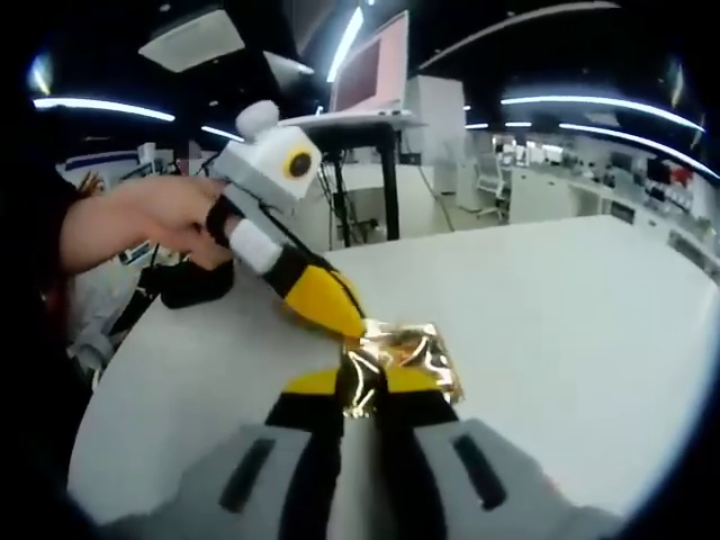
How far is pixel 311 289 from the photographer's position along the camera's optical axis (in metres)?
0.13

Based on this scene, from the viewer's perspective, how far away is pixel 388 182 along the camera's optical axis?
58.6 cm

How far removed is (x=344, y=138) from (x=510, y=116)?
5.23 metres

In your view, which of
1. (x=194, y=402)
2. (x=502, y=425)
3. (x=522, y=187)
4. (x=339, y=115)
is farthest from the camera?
(x=522, y=187)

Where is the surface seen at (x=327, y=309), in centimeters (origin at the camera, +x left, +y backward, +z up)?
(1.7, -13.1, -2.3)

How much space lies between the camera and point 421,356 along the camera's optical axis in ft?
0.42

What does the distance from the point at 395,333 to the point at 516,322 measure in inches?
3.73

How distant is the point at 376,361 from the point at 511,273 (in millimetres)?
173

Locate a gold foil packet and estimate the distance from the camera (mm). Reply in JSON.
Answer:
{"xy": [402, 358], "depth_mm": 129}

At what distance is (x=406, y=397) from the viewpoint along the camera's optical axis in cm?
8.4

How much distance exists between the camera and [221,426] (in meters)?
0.09

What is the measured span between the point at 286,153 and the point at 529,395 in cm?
22.4

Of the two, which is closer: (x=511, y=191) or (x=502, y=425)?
(x=502, y=425)

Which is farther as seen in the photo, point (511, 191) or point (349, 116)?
point (511, 191)

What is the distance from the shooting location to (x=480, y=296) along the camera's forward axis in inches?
7.09

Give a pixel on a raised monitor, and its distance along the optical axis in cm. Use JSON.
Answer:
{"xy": [369, 65], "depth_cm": 37.5}

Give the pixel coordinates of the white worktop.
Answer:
[563, 326]

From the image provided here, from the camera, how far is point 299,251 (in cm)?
14.0

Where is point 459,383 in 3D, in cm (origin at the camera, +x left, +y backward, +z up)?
(-5.5, -11.0, -6.3)

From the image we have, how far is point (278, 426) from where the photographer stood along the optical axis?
0.201 ft
